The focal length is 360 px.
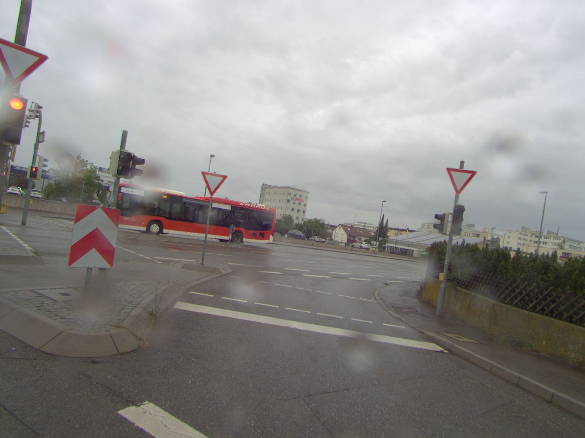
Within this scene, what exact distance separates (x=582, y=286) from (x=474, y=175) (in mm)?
4146

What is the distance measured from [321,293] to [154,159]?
723 cm

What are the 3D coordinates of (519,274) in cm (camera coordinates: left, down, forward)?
(-498, 117, 763)

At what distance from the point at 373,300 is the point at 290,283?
113 inches

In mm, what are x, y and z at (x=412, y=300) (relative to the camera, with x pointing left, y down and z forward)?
(-4263, 2805, 12513)

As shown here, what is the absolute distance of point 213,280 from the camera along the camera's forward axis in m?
9.92

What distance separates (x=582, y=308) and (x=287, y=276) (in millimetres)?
9511

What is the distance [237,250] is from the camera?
22755 mm

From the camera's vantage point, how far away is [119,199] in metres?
22.7

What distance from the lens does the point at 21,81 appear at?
6842mm

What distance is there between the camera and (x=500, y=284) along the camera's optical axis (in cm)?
807

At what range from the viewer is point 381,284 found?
17.4m

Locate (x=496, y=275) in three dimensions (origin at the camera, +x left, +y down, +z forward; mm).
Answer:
(-5087, 1352, 8669)

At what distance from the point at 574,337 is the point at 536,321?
2.53 feet

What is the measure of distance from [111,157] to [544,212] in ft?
105

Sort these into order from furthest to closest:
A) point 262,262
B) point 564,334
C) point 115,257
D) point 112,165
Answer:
point 262,262
point 112,165
point 564,334
point 115,257

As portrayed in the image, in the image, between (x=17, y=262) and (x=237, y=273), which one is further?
(x=237, y=273)

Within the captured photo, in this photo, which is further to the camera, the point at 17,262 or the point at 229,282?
the point at 229,282

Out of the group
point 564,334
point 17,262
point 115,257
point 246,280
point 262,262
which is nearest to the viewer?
point 115,257

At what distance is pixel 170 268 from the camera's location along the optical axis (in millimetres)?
10927

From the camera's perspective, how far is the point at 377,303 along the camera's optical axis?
35.8ft

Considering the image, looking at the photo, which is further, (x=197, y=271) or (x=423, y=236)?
(x=197, y=271)

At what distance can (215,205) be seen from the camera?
26439 mm
